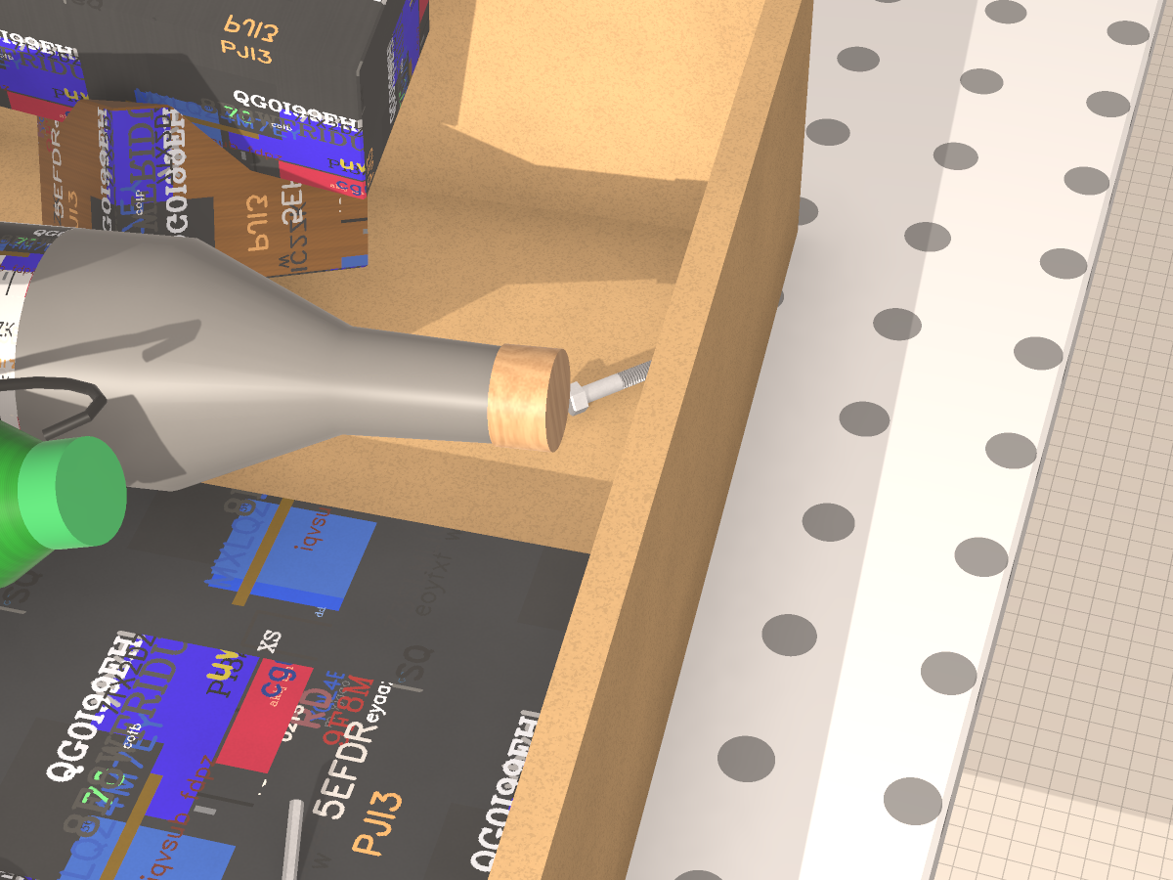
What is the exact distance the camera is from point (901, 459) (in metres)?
0.758

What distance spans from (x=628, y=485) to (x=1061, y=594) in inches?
42.43

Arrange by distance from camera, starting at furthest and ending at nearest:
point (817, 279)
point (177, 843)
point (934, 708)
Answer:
point (817, 279) → point (934, 708) → point (177, 843)

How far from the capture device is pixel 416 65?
81.3 cm

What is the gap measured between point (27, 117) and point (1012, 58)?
1.249 ft

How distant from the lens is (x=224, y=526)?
0.706m

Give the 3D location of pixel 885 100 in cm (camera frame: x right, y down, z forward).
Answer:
(11.5, -13.1, 89.5)

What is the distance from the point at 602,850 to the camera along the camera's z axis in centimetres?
59.0

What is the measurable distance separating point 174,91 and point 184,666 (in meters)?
0.183

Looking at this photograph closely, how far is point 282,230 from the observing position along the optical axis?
764 millimetres

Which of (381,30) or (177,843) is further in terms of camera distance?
(381,30)

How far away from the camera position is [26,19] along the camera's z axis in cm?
71.1

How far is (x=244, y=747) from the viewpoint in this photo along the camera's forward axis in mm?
647

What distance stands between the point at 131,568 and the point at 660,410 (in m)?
0.186

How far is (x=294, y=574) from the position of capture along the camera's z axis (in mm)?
692

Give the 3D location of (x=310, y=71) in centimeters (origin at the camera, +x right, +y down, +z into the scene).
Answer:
(-8.3, -11.0, 69.6)

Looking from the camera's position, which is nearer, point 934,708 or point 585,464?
point 934,708
